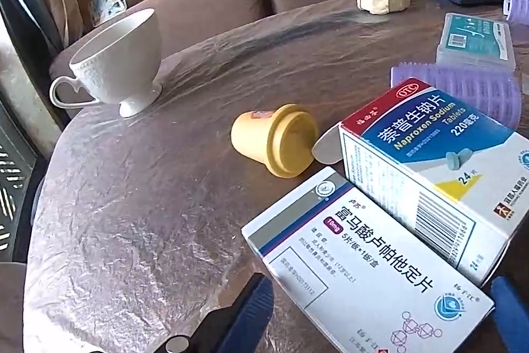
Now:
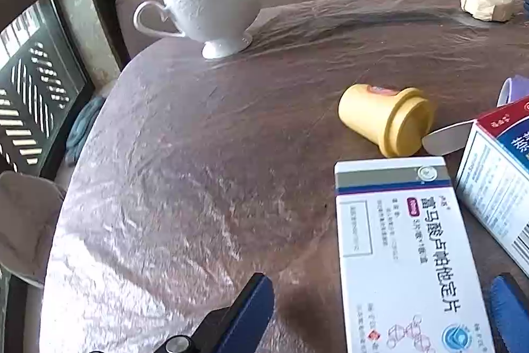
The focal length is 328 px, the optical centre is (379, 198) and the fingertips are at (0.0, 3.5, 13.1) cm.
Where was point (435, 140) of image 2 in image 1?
[321, 150]
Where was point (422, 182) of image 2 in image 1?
[326, 199]
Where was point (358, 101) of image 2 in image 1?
[244, 129]
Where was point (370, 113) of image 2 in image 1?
[255, 139]
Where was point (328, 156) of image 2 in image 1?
[231, 190]
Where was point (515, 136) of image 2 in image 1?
[383, 128]
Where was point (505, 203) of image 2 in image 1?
[391, 198]
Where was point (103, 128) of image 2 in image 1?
[46, 205]
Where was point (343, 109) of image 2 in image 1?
[234, 140]
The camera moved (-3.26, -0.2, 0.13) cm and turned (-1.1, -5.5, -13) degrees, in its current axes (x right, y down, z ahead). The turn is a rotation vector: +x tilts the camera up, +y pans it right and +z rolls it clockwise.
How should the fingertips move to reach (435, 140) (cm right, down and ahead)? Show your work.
Same point in image 1: (321, 150)
Lens distortion: small
With the camera's turn undone = (321, 150) rotated by (1.1, 5.5, 13) degrees = (365, 136)
Disparity in x = 365 - 435 = -70 px
Pixels from centre = 365 - 379 = -14 px
Depth = (focal length * move right - pixels from centre * move ahead) / disparity = (328 * (-3.26) - (-14) * 0.13) / (-70) = (-1069.28 - (-1.82)) / (-70) = -1067.46 / (-70) = 15.2 cm
Right of the camera = (x - centre x) * depth / focal length = (435 - 379) * 15.2 / 328 = 2.6 cm
Down from the camera = (y - centre y) * depth / focal length = (140 - 198) * 15.2 / 328 = -2.7 cm
From the fingertips = (right, down, depth) - fingertips = (2.6, -2.7, 15.2) - (0.0, 3.5, 13.1) = (2.6, -6.2, 2.1) cm
Would closing now pinch that exact spot? no
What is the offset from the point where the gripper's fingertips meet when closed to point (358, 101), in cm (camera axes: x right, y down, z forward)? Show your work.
Same point in image 1: (244, 129)
Lens distortion: too large to triangulate
Depth by eye: about 15.0 cm
Right of the camera: about -1.0 cm
Down from the camera: about -4.6 cm
From the fingertips = (right, down, depth) - fingertips = (-1.0, -4.6, 15.0) - (0.0, 3.5, 13.1) = (-1.0, -8.1, 1.9) cm
Would closing now pinch that exact spot? no
